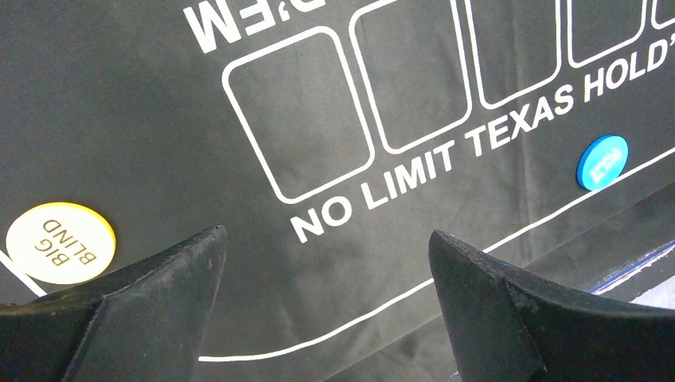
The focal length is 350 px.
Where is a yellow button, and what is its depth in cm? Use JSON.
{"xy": [60, 236], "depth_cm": 18.9}
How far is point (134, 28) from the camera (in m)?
0.168
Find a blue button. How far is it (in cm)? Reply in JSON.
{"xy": [606, 155], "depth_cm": 29.7}
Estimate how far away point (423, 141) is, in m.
0.242
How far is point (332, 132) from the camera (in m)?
0.219
